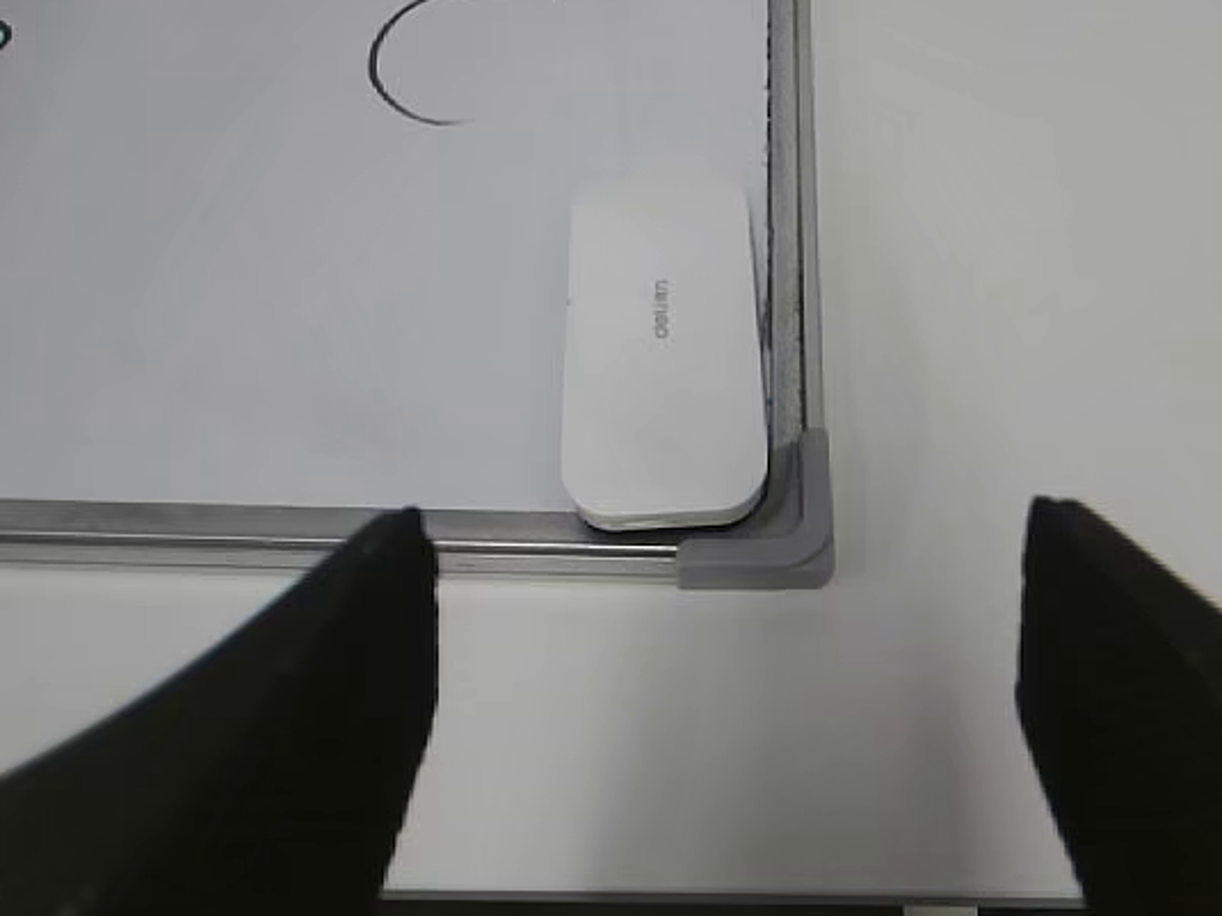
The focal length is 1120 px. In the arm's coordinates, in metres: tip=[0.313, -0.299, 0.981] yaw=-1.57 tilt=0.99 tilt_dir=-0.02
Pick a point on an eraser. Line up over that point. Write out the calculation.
Eraser: pixel (663, 346)
Spot straight below the gripper: (690, 860)
Offset right in the picture ≈ -0.010 m
Offset up in the picture ≈ 0.151 m
Picture right, in the arm's axes = (cos(yaw), sin(yaw)) = (cos(-1.57), sin(-1.57)) = (0.001, -1.000)
Picture up, in the arm's axes = (-sin(yaw), cos(yaw)) = (1.000, 0.001)
Move = offset right × picture right + offset up × picture up = -0.010 × (0.001, -1.000) + 0.151 × (1.000, 0.001) = (0.151, 0.010) m
Goal = tip + move = (0.313, -0.299) + (0.151, 0.010) = (0.464, -0.289) m
Distance to move = √(0.151² + 0.010²) = 0.151 m
Lined up before the move (within 0.02 m)? 0.151 ≥ 0.02, so no
